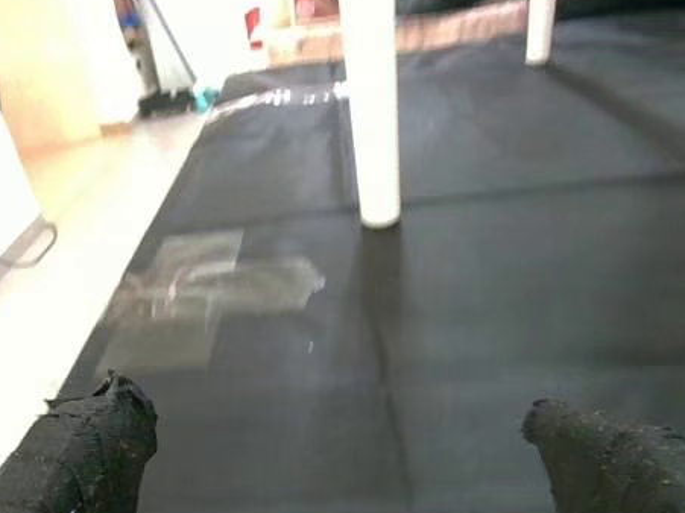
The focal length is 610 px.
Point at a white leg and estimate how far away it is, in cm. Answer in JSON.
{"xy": [368, 8], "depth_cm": 30.4}
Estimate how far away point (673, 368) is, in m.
0.24
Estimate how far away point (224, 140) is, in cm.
58.5
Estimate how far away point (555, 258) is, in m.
0.32
